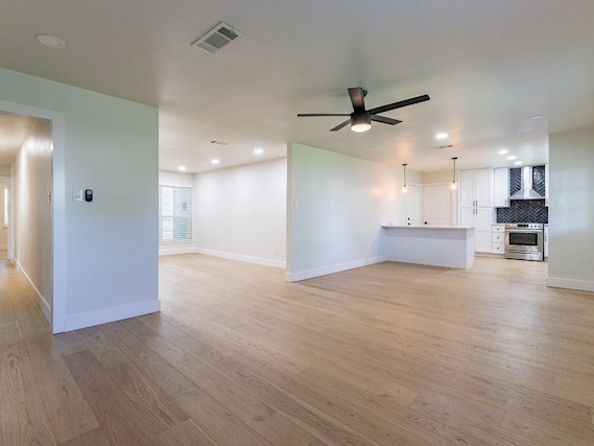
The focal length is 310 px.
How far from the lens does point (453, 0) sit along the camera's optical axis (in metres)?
1.95

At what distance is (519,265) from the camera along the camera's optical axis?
7356mm

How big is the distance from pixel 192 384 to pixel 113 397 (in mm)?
489

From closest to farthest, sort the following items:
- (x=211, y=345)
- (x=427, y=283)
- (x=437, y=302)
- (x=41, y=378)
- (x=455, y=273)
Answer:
(x=41, y=378)
(x=211, y=345)
(x=437, y=302)
(x=427, y=283)
(x=455, y=273)

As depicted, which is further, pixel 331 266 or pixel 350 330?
pixel 331 266

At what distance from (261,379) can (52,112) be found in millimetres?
3173

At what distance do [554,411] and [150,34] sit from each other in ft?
11.9

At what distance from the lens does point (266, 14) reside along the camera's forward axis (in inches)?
80.5

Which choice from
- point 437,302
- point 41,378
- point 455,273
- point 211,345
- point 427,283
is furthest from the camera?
point 455,273

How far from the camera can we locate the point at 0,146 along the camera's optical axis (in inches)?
225

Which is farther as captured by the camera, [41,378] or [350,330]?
[350,330]

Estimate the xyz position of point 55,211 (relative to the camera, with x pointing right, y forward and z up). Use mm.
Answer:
(-2408, 3067, 115)

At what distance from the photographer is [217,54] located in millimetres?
2546

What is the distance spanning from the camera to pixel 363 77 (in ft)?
9.85

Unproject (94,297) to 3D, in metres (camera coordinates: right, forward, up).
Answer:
(-2.18, 3.31, -0.79)

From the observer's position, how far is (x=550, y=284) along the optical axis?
17.0 feet

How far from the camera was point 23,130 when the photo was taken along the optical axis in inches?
183

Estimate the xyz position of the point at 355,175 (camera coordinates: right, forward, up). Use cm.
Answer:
(130, 710, 105)

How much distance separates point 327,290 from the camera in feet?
16.0

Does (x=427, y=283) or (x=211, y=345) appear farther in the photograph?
(x=427, y=283)

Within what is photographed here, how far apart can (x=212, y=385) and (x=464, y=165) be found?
27.6 ft

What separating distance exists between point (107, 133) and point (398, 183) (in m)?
7.23

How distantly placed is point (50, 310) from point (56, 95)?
222cm
